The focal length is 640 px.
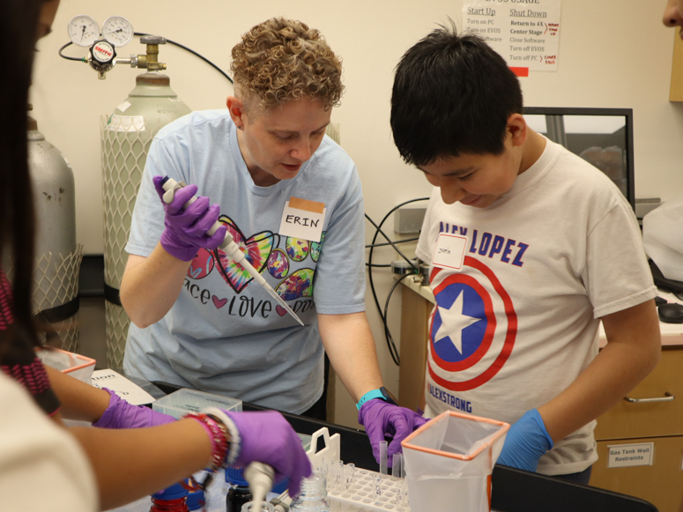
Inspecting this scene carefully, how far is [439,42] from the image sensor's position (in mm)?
1177

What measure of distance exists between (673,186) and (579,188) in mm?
1924

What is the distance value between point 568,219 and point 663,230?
55.1 inches

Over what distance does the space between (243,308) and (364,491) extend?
552 mm

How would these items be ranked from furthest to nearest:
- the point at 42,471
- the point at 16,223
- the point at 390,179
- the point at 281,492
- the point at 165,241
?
the point at 390,179, the point at 165,241, the point at 281,492, the point at 16,223, the point at 42,471

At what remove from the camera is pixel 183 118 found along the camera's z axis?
1495 mm

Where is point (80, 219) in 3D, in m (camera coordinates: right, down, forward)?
(-0.97, -0.13, 2.38)

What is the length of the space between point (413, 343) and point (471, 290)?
1.25 meters

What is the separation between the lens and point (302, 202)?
4.80ft

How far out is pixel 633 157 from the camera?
8.20 feet

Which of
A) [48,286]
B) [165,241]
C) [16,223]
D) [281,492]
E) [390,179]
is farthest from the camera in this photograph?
[390,179]

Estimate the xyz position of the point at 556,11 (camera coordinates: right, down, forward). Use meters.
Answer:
(0.86, -0.98, 2.58)

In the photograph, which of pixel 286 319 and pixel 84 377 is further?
pixel 286 319

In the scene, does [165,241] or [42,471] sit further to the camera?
[165,241]

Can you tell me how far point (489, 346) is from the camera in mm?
1236

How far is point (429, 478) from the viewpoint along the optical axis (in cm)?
85

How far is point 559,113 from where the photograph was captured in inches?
95.5

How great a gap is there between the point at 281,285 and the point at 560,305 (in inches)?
23.8

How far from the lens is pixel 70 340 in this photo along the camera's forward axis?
2246 mm

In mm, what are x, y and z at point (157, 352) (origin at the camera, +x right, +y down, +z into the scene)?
(-438, 230, 1518)

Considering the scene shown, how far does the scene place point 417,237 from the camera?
262 centimetres

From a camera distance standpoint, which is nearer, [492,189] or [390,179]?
[492,189]

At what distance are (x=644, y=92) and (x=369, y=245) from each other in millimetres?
1327
